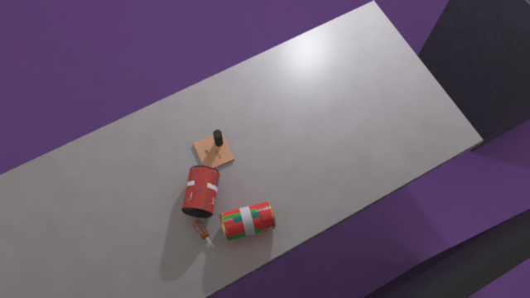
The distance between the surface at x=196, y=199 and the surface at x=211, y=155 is 15.2 centimetres.
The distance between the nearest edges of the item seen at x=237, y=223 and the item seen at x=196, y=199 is 1.6 centimetres.
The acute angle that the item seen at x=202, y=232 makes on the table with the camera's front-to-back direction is 42°.
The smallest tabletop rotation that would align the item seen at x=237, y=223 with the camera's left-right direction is 15°.
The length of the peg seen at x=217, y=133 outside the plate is 5.8 centimetres.
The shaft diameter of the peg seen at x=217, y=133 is 2.1 centimetres.
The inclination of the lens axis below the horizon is 68°.
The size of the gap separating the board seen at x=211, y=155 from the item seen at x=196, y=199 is 0.7 centimetres.
